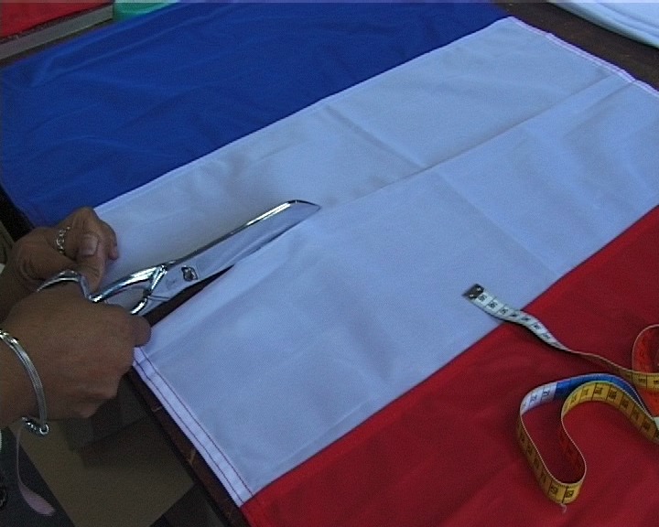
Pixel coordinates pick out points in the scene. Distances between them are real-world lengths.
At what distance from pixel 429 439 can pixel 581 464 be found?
11 cm

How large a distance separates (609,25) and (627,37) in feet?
0.10

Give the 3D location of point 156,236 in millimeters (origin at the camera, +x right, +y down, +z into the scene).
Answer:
(-170, -27, 762)

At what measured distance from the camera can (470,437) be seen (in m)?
0.58

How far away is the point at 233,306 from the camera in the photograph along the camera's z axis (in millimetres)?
678

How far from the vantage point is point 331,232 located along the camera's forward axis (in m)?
0.75

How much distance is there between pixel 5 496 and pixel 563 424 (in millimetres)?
712

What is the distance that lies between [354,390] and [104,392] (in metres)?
0.20

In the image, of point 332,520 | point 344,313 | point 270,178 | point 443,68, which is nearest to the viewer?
point 332,520

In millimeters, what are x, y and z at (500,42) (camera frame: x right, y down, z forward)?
(226, -293, 1022)

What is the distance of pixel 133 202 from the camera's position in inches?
31.5

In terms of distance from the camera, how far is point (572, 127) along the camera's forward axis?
0.88 m

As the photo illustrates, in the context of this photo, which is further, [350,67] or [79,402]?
[350,67]

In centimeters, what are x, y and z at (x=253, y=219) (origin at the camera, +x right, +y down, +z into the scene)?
(-7, -4, 76)

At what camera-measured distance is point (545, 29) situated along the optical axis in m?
1.07

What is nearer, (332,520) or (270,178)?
(332,520)

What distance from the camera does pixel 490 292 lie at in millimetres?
694

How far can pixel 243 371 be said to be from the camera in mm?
628

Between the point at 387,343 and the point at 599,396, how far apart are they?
0.17m

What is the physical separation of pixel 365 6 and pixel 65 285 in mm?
650

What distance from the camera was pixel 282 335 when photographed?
65cm

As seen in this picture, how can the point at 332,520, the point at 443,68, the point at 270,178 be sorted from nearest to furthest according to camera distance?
1. the point at 332,520
2. the point at 270,178
3. the point at 443,68

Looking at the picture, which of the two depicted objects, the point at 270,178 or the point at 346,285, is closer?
the point at 346,285
